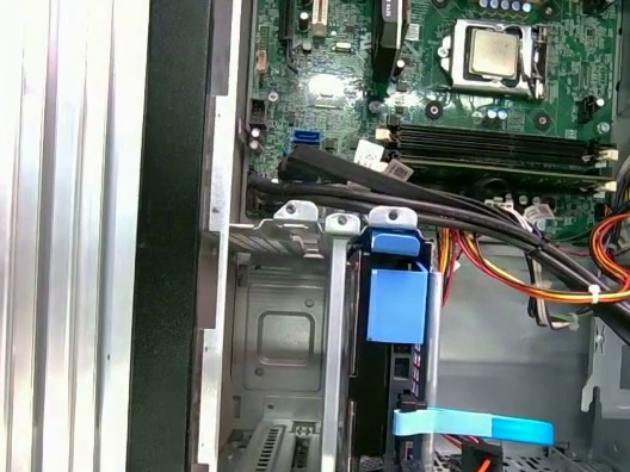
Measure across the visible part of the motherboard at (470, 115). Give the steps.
Physical size ≈ 24.3 cm
Edge pixels: (250, 111), (612, 118)
Size in the image = √((612 - 250)² + (118 - 111)²) = 362 px
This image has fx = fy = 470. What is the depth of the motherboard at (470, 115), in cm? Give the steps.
Depth = focal length · physical size / size in the image = 470 · 24.3 / 362 = 31.5 cm
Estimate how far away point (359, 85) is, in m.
0.305
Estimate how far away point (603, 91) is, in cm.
32.1
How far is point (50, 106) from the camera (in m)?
0.307
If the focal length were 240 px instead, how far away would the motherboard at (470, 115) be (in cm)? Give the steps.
Depth = focal length · physical size / size in the image = 240 · 24.3 / 362 = 16.1 cm
